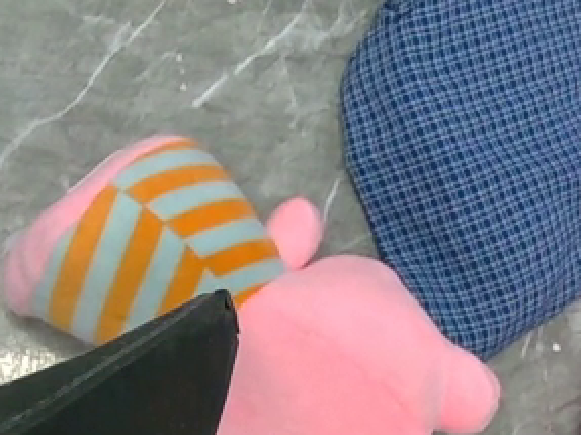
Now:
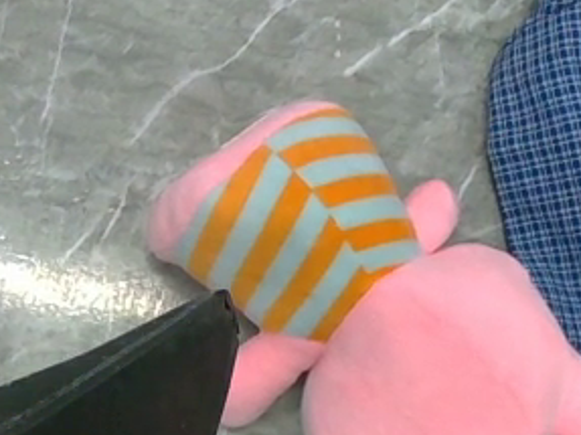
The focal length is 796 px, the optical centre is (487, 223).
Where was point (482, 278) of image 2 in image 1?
[350, 286]
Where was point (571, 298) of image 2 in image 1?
[447, 294]
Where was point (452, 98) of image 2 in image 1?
[306, 117]
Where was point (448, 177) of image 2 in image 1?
[311, 194]
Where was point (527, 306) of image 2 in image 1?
[397, 307]
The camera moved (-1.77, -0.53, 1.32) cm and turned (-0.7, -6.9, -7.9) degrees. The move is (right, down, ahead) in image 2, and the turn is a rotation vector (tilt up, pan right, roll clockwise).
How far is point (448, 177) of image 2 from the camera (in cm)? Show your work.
Match in image 1: (311, 194)
Lens distortion: small
Without the rotation = (311, 194) rotated by (0.7, 6.9, 7.9) degrees = (415, 168)
Parallax in x = 415 - 448 = -33 px
Pixels from centre = 415 - 487 = -72 px
Depth = (focal length * move right - pixels from centre * move ahead) / parallax = (796 * (-1.77) - (-72) * 1.32) / (-33) = (-1408.92 - (-95.04)) / (-33) = -1313.88 / (-33) = 39.8 cm
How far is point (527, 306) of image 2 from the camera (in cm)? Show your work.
Match in image 1: (397, 307)
Lens distortion: small
Without the rotation = (397, 307) rotated by (0.7, 6.9, 7.9) degrees = (483, 290)
Parallax in x = 483 - 527 = -44 px
Pixels from centre = 483 - 487 = -4 px
Depth = (focal length * move right - pixels from centre * move ahead) / parallax = (796 * (-1.77) - (-4) * 1.32) / (-44) = (-1408.92 - (-5.28)) / (-44) = -1403.64 / (-44) = 31.9 cm
